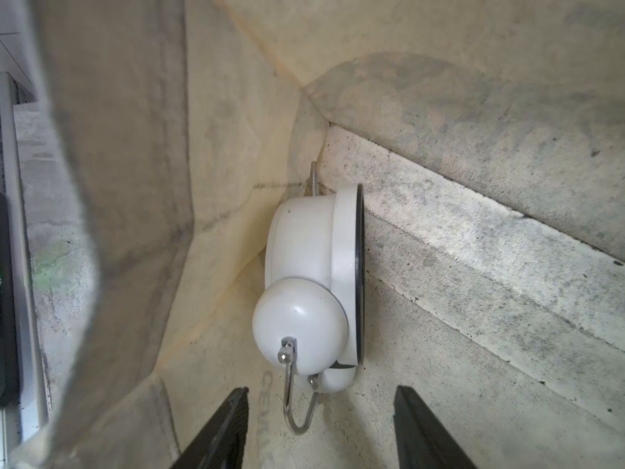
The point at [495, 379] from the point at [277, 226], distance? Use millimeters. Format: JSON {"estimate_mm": 198}
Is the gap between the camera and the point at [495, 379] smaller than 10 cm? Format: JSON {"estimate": false}
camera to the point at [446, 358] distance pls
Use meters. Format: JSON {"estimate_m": 0.201}
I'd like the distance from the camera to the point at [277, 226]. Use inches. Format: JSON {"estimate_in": 6.0}
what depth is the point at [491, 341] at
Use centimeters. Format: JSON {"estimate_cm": 20.3}
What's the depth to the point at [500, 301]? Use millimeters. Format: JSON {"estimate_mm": 195}
